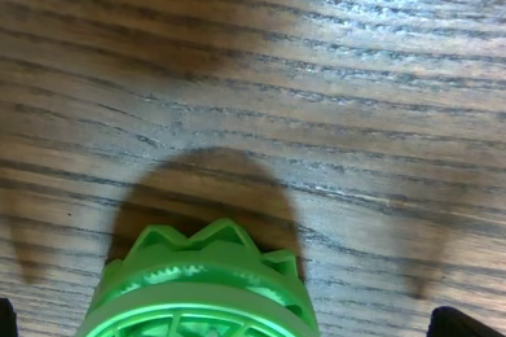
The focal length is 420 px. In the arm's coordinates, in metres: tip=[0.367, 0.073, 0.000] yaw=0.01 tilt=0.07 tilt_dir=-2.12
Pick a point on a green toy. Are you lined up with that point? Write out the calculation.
Green toy: at (198, 333)
Going straight down, the gripper lands at: (219, 320)
Gap right in the image: about -0.004 m
Gap up in the image: about 0.013 m (measured in the arm's xy plane; from this camera angle, the point appears below the landing spot)
Image right, in the arm's axes = (cos(yaw), sin(yaw)) = (cos(0.01), sin(0.01)) = (1.000, 0.010)
Image up, in the arm's axes = (-sin(yaw), cos(yaw)) = (-0.010, 1.000)
Move = gap right * image right + gap up * image up = -0.004 * (1.000, 0.010) + 0.013 * (-0.010, 1.000) = (-0.004, 0.013) m
Target = tip + move = (0.367, 0.073) + (-0.004, 0.013) = (0.363, 0.086) m
Length of the move = sqrt((-0.004)^2 + 0.013^2) = 0.014 m
Lined up (within 0.02 m)? 0.014 < 0.02, so yes
